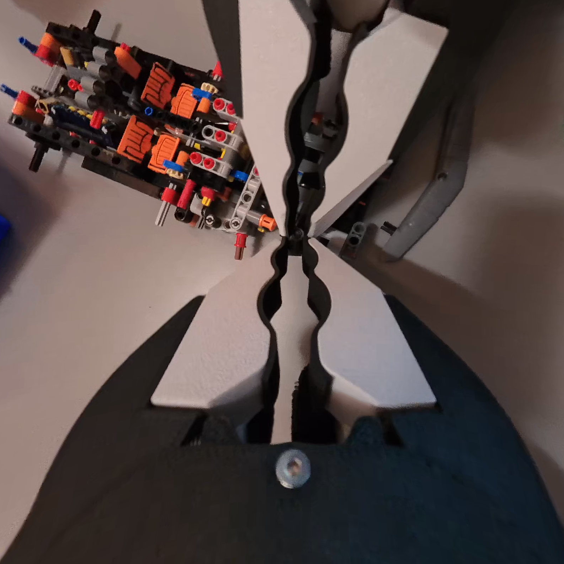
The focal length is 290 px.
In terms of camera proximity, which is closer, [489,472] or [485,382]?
[489,472]

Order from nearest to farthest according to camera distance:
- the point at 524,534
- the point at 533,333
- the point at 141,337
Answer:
1. the point at 524,534
2. the point at 533,333
3. the point at 141,337

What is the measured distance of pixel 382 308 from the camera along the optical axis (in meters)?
0.088

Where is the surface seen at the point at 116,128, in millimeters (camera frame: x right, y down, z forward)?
(-99, -94, 174)

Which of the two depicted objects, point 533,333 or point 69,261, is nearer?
point 533,333

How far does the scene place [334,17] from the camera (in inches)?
3.92

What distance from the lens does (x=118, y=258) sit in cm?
20.7

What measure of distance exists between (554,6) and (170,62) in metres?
0.225

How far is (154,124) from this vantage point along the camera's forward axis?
17.6cm

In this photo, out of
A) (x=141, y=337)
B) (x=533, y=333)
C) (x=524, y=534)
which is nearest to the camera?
(x=524, y=534)

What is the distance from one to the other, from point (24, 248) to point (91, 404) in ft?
0.730

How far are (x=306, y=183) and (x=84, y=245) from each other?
0.167m

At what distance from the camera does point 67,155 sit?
0.710 ft

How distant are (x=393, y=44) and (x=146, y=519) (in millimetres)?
126

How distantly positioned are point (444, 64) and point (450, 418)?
0.098 metres

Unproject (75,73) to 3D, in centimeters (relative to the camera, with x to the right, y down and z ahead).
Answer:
(-13.1, -13.5, 18.4)

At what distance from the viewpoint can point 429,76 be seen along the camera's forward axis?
0.083m

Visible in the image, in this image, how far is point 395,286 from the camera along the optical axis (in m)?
0.167

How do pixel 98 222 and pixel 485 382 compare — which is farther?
pixel 98 222

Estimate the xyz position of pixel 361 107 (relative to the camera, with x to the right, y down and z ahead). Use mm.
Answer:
(28, -61, 95)

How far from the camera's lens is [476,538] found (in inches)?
1.65

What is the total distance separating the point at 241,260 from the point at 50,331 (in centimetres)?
15.1

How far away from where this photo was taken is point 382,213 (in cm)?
16.8
